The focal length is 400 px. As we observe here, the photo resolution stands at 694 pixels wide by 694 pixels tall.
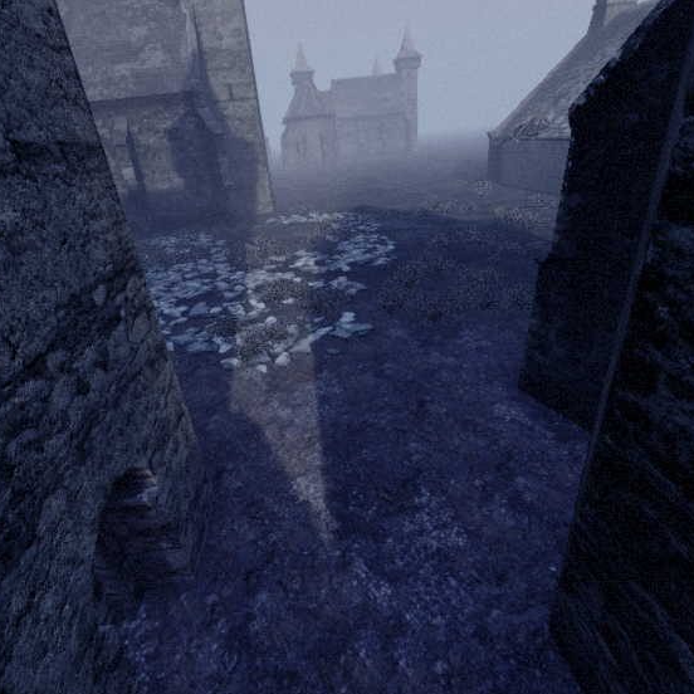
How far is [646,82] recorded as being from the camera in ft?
13.5

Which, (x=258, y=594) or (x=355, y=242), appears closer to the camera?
(x=258, y=594)

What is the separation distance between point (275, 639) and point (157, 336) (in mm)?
3062

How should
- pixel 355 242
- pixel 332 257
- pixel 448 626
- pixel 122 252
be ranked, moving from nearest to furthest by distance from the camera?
pixel 122 252 < pixel 448 626 < pixel 332 257 < pixel 355 242

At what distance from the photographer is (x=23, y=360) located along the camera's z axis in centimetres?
205

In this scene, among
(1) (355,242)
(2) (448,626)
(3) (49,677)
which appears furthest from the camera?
(1) (355,242)

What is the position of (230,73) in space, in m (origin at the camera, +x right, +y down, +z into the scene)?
(-6.68, -15.63, 22.39)

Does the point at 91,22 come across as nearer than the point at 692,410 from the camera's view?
No

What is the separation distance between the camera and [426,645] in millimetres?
3616

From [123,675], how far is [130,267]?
306 cm

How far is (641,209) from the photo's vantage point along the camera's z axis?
14.7 feet

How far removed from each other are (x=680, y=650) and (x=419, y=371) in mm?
5472

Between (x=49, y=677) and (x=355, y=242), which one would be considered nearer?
(x=49, y=677)

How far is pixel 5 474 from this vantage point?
6.07 ft

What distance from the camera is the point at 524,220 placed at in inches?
654

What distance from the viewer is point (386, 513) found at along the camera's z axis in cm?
485

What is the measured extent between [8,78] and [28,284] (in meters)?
1.19

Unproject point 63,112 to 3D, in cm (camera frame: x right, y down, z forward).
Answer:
(-200, -165, 270)

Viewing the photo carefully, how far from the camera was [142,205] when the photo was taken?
21678 millimetres

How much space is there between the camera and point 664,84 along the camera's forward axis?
13.1ft

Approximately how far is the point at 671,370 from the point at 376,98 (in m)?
84.3

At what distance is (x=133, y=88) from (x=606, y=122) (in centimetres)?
2342

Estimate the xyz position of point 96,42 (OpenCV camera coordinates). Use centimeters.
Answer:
(-1324, -1607, 2026)
